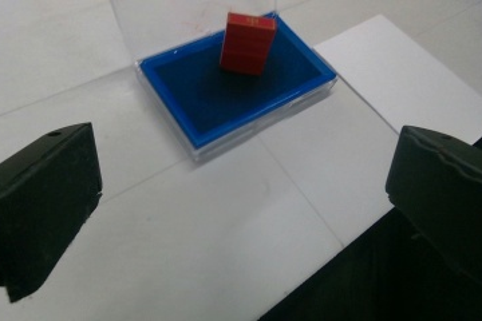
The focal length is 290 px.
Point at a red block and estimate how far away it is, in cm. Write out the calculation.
Position in the image: (249, 30)
Edges: (223, 39), (270, 48)
Span in the image = sqrt((270 - 223)^2 + (48 - 39)^2) = 48 px
Physical span ≈ 3.2 cm
Distance from the camera = focal length * physical span / span in the image = 290 * 3.2 / 48 = 19.3 cm
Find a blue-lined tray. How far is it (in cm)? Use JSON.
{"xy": [214, 99], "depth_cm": 21.0}
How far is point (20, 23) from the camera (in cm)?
23.7
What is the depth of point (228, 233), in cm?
18.2
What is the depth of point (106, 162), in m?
0.19
